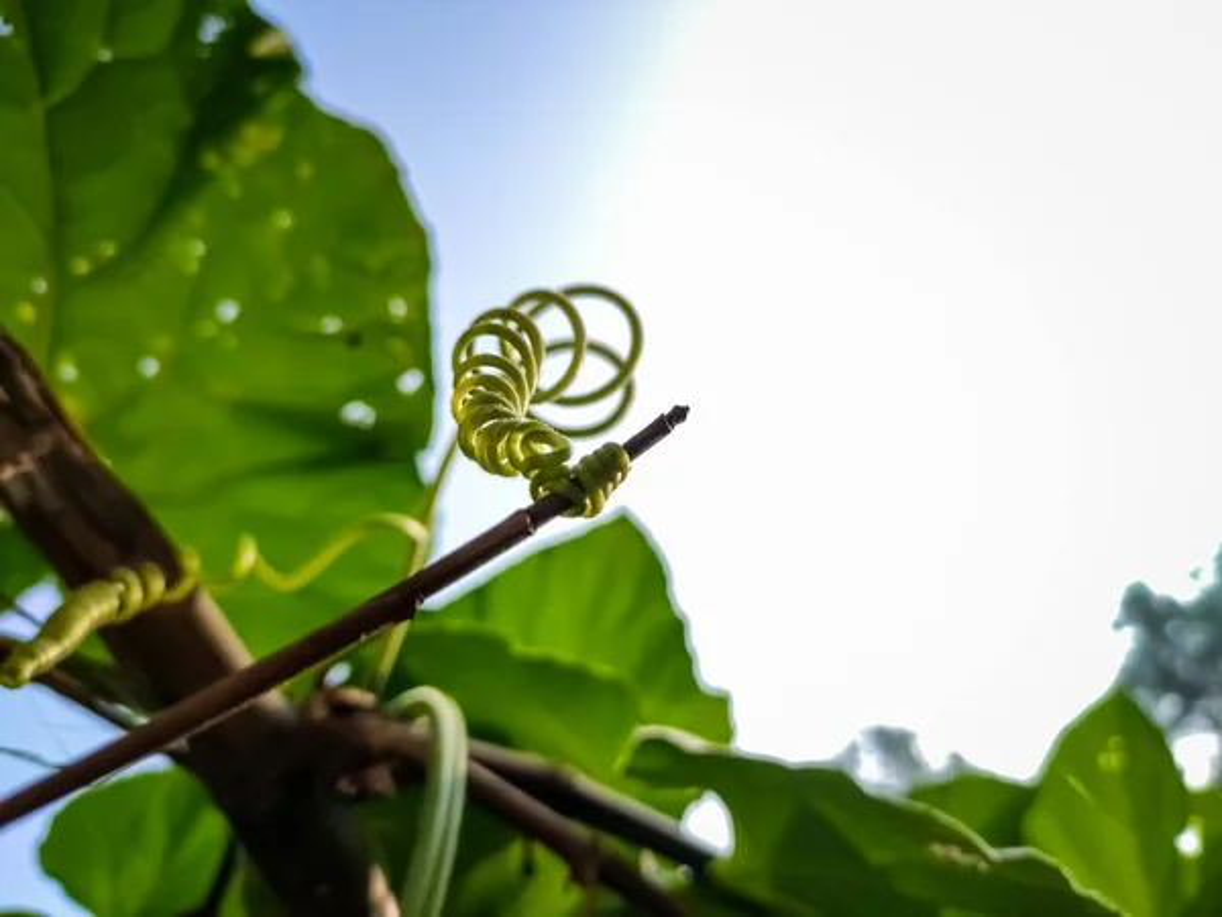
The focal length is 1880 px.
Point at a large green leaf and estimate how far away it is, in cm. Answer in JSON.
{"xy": [605, 622], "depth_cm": 34.6}
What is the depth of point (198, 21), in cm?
29.9
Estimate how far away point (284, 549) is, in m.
0.342
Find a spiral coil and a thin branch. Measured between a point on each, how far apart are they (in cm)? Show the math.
Spiral coil: pixel (520, 392), depth ≈ 21.9 cm
Thin branch: pixel (595, 805), depth ≈ 28.2 cm
Difference across the image ≈ 6.0 cm
Depth difference = 28.2 - 21.9 = 6.3 cm
Total distance = sqrt(difference across the image^2 + depth difference^2) = sqrt(6.0^2 + 6.3^2) = 8.7 cm
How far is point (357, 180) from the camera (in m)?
0.324
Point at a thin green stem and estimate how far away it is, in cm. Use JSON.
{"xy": [410, 569], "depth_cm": 30.1}
